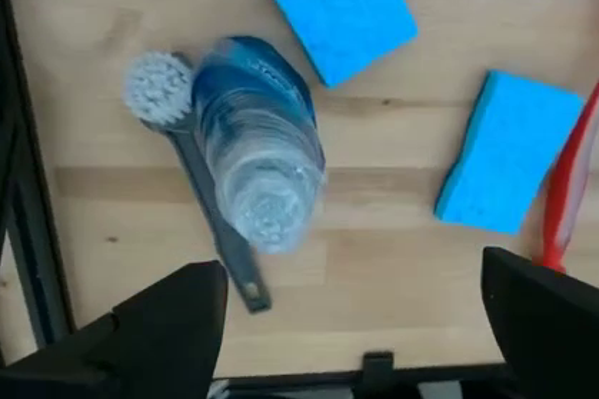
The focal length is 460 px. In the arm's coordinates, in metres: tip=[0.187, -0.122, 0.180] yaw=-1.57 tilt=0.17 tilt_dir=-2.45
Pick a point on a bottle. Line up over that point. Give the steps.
Bottle: at (250, 92)
Going straight down, the gripper lands at: (323, 179)
Error right in the image ≈ -0.022 m
Error up in the image ≈ 0.017 m
Image right, in the arm's axes = (cos(yaw), sin(yaw)) = (cos(-1.57), sin(-1.57)) = (0.001, -1.000)
Image up, in the arm's axes = (-sin(yaw), cos(yaw)) = (1.000, 0.001)
Move = error right · image right + error up · image up = -0.022 · (0.001, -1.000) + 0.017 · (1.000, 0.001) = (0.017, 0.022) m
Goal = tip + move = (0.187, -0.122) + (0.017, 0.022) = (0.204, -0.100) m
Length of the move = √(0.017² + 0.022²) = 0.028 m
Already lined up (within 0.02 m)? 0.028 ≥ 0.02, so no
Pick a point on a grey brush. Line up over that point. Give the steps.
Grey brush: at (157, 79)
Going straight down, the gripper lands at: (323, 179)
Error right in the image ≈ -0.071 m
Error up in the image ≈ 0.007 m
Image right, in the arm's axes = (cos(yaw), sin(yaw)) = (cos(-1.57), sin(-1.57)) = (0.001, -1.000)
Image up, in the arm's axes = (-sin(yaw), cos(yaw)) = (1.000, 0.001)
Move = error right · image right + error up · image up = -0.071 · (0.001, -1.000) + 0.007 · (1.000, 0.001) = (0.007, 0.071) m
Goal = tip + move = (0.187, -0.122) + (0.007, 0.071) = (0.194, -0.051) m
Length of the move = √(0.007² + 0.071²) = 0.071 m
Already lined up (within 0.02 m)? 0.071 ≥ 0.02, so no
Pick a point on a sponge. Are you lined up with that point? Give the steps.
Sponge: at (526, 110)
Going straight down, the gripper lands at: (323, 179)
Error right in the image ≈ 0.148 m
Error up in the image ≈ -0.026 m (measured parallel to the ground, though from here the point appears above the landing spot)
Image right, in the arm's axes = (cos(yaw), sin(yaw)) = (cos(-1.57), sin(-1.57)) = (0.001, -1.000)
Image up, in the arm's axes = (-sin(yaw), cos(yaw)) = (1.000, 0.001)
Move = error right · image right + error up · image up = 0.148 · (0.001, -1.000) + (-0.026) · (1.000, 0.001) = (-0.026, -0.148) m
Goal = tip + move = (0.187, -0.122) + (-0.026, -0.148) = (0.161, -0.270) m
Length of the move = √((-0.026)² + (-0.148)²) = 0.150 m
Lined up (within 0.02 m)? 0.150 ≥ 0.02, so no
